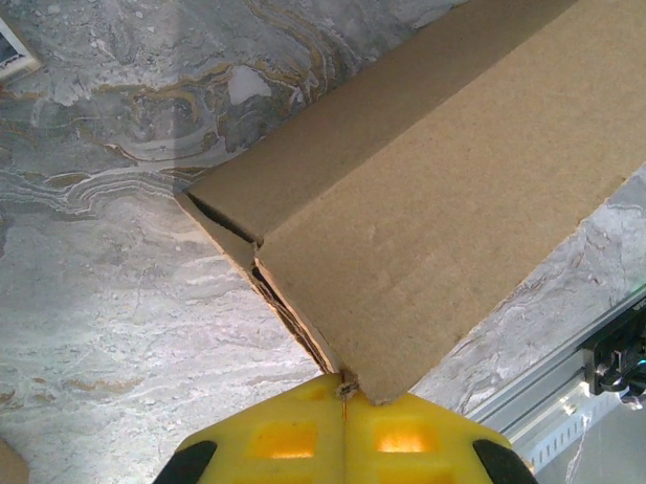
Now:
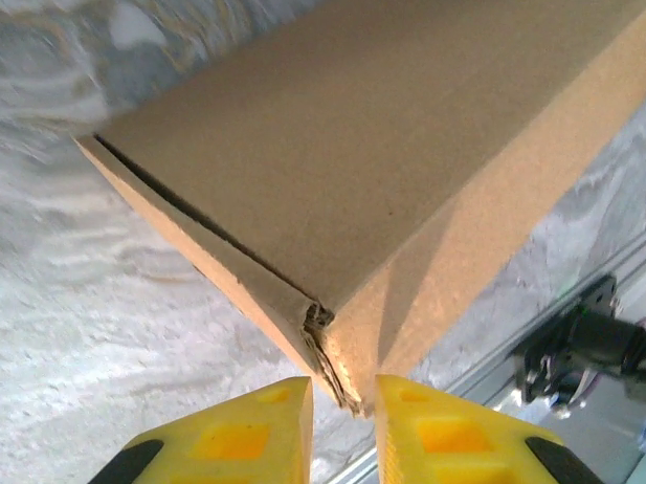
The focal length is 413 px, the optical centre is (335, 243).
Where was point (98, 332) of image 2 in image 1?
[222, 335]
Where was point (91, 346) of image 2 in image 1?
[217, 346]
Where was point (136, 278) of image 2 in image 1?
[250, 292]
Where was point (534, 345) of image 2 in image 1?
[605, 339]
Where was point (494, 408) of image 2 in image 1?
[561, 398]
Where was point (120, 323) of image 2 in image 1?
[238, 328]
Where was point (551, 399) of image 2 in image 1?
[621, 391]
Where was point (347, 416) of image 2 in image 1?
hidden
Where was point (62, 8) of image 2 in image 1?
[193, 79]
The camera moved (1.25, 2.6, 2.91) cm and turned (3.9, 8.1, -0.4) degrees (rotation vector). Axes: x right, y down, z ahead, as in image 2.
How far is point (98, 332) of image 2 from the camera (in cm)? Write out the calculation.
In image 1: (222, 335)
Lens distortion: small
Without the rotation = (222, 335) rotated by (-3.9, -8.1, 0.4) degrees = (153, 370)
Disparity in x = 153 - 98 = 55 px
Pixels from centre = 153 - 335 = -182 px
Depth = (focal length · move right - pixels from centre · move ahead) / disparity = (413 · 1.25 - (-182) · 2.91) / 55 = (516.25 - (-529.62)) / 55 = 1045.87 / 55 = 19.0 cm
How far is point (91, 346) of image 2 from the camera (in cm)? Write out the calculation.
In image 1: (217, 346)
Lens distortion: small
Without the rotation = (217, 346) rotated by (-3.9, -8.1, 0.4) degrees = (147, 382)
Disparity in x = 147 - 91 = 56 px
Pixels from centre = 147 - 335 = -188 px
Depth = (focal length · move right - pixels from centre · move ahead) / disparity = (413 · 1.25 - (-188) · 2.91) / 56 = (516.25 - (-547.08)) / 56 = 1063.33 / 56 = 19.0 cm
